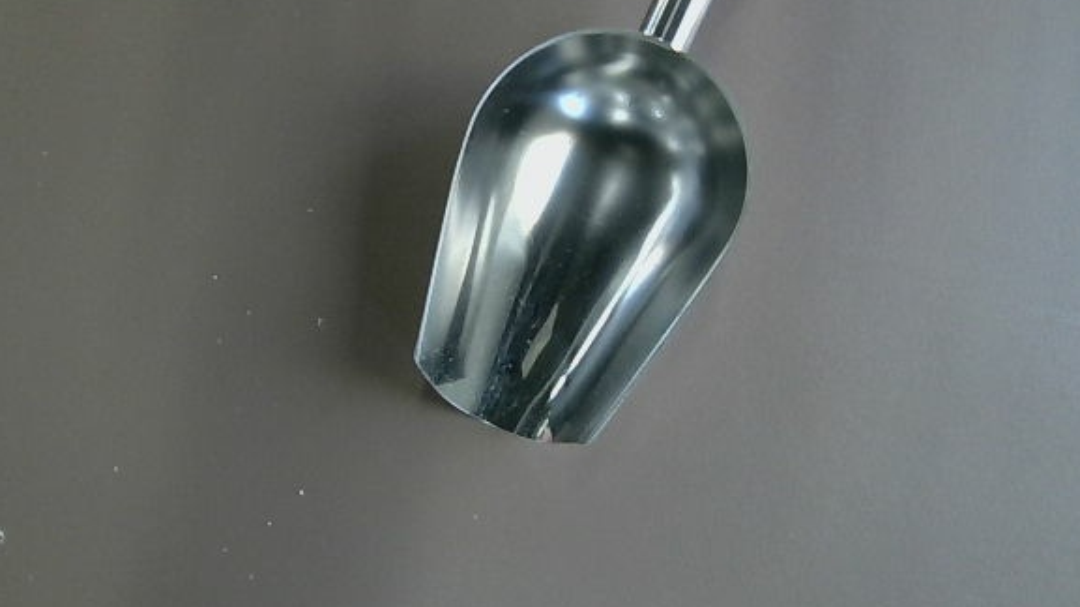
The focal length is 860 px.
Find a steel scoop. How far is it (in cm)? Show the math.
Position in the image: (596, 199)
Endpoints: (500, 78), (742, 144)
Span in the image = √((742 − 500)² + (144 − 78)²) = 251 px
Actual span ≈ 8.4 cm
Distance = focal length × actual span ÷ span in the image = 860 × 8.4 ÷ 251 = 28.8 cm
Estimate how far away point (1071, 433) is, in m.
0.318
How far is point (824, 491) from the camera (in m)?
0.318
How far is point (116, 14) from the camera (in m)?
0.338
